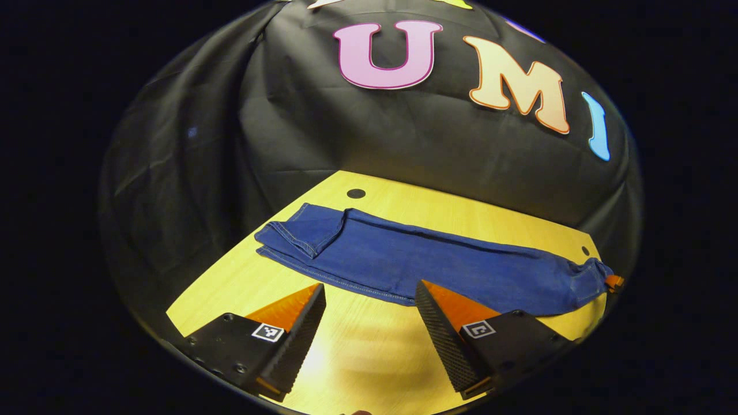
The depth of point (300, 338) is 0.070 meters.
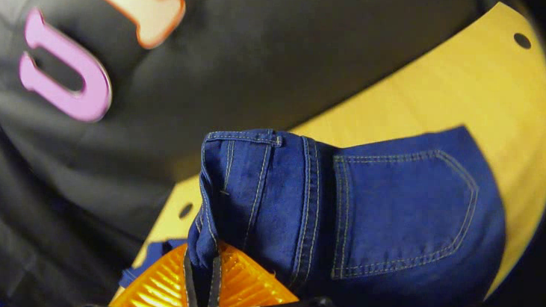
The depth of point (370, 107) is 0.345 meters.
